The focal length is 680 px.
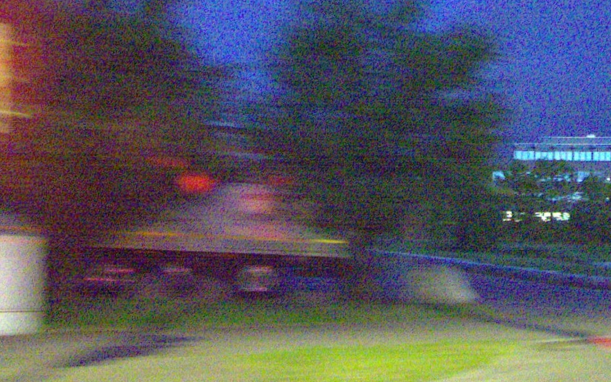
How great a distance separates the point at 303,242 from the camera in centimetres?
1652

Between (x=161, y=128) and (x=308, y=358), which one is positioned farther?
(x=161, y=128)

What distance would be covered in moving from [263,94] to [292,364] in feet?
24.3

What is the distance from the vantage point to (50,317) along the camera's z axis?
12762mm

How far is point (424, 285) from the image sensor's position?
14833 mm

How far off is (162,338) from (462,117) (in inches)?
282

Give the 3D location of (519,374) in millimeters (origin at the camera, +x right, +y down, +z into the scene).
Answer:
(2882, 2362, 8744)

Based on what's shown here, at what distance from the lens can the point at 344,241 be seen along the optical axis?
46.9 feet

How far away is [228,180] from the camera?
13.2m

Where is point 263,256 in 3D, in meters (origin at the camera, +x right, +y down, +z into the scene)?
(-0.96, 1.49, 16.43)

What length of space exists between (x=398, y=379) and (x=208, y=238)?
927cm

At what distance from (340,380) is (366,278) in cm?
727

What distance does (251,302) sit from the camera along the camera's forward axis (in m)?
15.7

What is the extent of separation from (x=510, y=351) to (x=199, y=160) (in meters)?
6.39

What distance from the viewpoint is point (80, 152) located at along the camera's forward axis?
11125mm

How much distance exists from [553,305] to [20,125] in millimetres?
12454

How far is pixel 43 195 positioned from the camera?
11.9 metres

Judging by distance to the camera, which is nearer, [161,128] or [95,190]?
[161,128]

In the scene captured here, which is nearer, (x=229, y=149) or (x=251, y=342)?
(x=251, y=342)

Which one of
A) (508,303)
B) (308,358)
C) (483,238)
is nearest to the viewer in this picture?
(308,358)

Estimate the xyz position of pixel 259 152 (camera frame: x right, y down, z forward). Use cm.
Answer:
(-95, -77, 1519)

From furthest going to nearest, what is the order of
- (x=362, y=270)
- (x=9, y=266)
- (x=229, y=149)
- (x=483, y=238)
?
(x=483, y=238)
(x=362, y=270)
(x=229, y=149)
(x=9, y=266)

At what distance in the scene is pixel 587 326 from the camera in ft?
41.7
